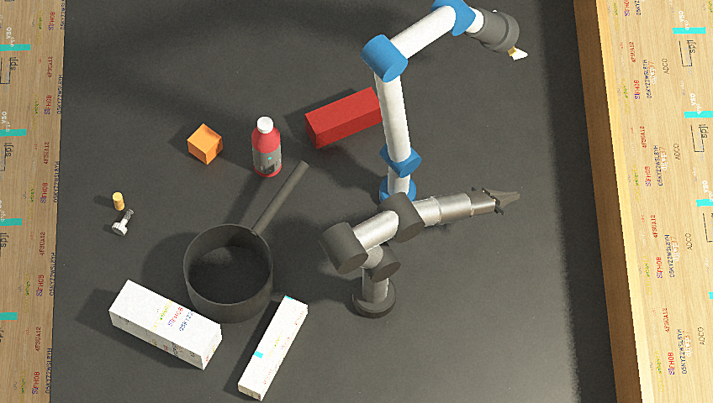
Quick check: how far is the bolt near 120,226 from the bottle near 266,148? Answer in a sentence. They're about 1.1 feet apart.
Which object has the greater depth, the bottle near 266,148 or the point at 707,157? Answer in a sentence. That would be the point at 707,157.
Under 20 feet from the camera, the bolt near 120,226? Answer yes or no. Yes.
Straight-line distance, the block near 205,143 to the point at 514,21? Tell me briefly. About 2.2 feet apart.
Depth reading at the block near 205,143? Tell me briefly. Looks like 11.6 feet.
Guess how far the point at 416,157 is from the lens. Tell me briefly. Somewhere near 11.0 feet.
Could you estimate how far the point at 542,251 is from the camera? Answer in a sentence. It's about 11.5 feet away.
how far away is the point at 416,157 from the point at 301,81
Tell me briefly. Just about 1.3 feet.
